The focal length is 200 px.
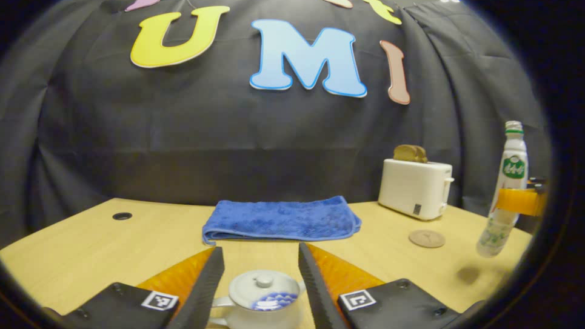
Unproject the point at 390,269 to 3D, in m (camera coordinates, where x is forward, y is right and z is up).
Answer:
(0.259, 0.182, -0.202)

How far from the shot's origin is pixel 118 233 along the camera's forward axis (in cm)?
27.6

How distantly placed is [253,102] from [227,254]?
1.490 feet

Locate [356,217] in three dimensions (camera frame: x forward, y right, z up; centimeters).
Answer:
(47.3, 17.1, -15.5)

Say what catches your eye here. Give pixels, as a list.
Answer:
- table (99, 246)

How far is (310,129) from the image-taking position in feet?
1.89

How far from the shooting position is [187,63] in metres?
0.46

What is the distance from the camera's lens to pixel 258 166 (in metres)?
0.55

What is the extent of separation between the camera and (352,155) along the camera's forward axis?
0.62m

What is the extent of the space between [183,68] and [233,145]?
1.063 feet

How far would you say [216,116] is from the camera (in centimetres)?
50.4

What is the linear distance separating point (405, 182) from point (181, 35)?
2.969 ft

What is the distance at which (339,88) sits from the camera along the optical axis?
0.59 m

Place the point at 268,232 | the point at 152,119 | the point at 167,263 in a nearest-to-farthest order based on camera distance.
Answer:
the point at 167,263 < the point at 268,232 < the point at 152,119

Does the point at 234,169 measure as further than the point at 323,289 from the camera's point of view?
Yes

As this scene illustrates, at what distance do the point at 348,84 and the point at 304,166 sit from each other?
0.36m

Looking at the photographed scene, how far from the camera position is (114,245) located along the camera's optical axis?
0.23 metres

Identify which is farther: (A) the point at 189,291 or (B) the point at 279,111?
(B) the point at 279,111
